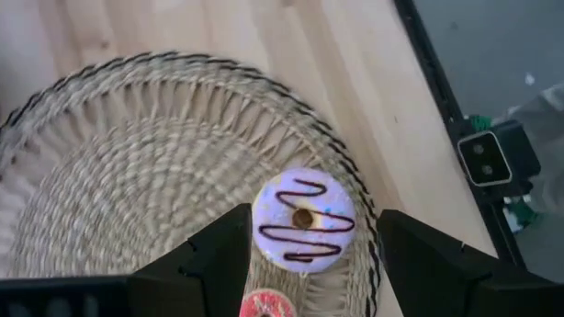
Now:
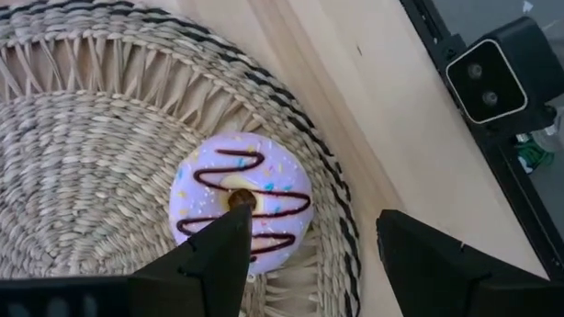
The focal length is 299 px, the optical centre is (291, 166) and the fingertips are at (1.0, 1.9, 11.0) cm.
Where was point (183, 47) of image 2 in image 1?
[270, 99]
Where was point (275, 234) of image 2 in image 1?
[327, 244]
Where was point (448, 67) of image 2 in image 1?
[460, 142]
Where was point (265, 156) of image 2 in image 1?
[327, 188]
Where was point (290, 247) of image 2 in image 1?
[337, 256]
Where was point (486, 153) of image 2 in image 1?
[481, 208]
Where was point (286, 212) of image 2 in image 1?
[337, 229]
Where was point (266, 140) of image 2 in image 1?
[328, 176]
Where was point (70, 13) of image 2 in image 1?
[192, 64]
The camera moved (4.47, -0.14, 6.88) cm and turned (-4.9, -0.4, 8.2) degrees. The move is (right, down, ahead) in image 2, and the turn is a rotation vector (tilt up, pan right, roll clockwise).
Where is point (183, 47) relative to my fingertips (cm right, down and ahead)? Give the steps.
In image 1: (270, 99)
Lens distortion: small
Without the rotation = (270, 99) rotated by (4.9, 0.4, -8.2) degrees = (260, 75)
Shift in x = 260 - 183 = 77 px
Pixels from centre = 260 - 291 = -31 px
Depth = (focal length * move right - pixels from centre * move ahead) / shift = (299 * 4.47 - (-31) * 6.88) / 77 = (1336.53 - (-213.28)) / 77 = 1549.81 / 77 = 20.1 cm
Right of the camera = (x - centre x) * depth / focal length = (183 - 291) * 20.1 / 299 = -7.3 cm
Down from the camera = (y - centre y) * depth / focal length = (47 - 166) * 20.1 / 299 = -8.0 cm
From the fingertips = (right, down, depth) - fingertips = (-7.3, -8.0, 20.1) - (1.0, 1.9, 11.0) = (-8.3, -9.9, 9.1) cm
Between the fingers? no
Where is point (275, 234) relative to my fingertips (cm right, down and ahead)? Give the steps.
In image 1: (327, 244)
Lens distortion: small
Without the rotation = (327, 244) rotated by (4.9, 0.4, -8.2) degrees = (337, 211)
Shift in x = 337 - 275 = 62 px
Pixels from centre = 337 - 291 = 46 px
Depth = (focal length * move right - pixels from centre * move ahead) / shift = (299 * 4.47 - 46 * 6.88) / 62 = (1336.53 - 316.48) / 62 = 1020.05 / 62 = 16.5 cm
Right of the camera = (x - centre x) * depth / focal length = (275 - 291) * 16.5 / 299 = -0.9 cm
Down from the camera = (y - centre y) * depth / focal length = (234 - 166) * 16.5 / 299 = 3.8 cm
From the fingertips = (right, down, depth) - fingertips = (-0.9, 3.8, 16.5) - (1.0, 1.9, 11.0) = (-1.9, 1.9, 5.5) cm
Between the fingers? no
